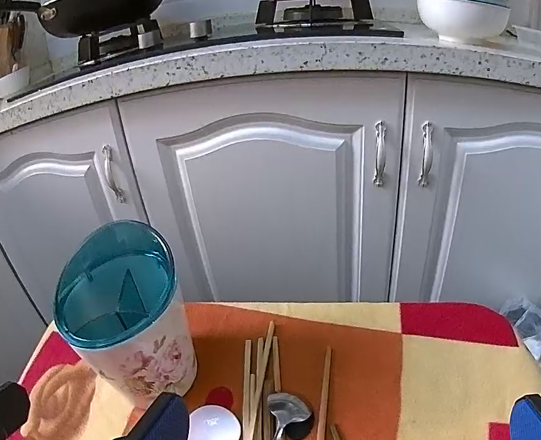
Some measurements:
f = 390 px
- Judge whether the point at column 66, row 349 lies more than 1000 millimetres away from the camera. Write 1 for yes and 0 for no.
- 0
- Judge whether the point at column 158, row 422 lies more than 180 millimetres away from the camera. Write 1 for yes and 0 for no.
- 0
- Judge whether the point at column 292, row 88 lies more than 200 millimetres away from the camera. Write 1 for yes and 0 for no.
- 1
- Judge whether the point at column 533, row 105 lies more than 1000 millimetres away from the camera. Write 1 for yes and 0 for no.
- 0
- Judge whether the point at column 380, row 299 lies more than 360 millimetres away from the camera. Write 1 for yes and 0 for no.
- 1
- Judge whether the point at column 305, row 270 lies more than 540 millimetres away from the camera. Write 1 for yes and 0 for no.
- 1
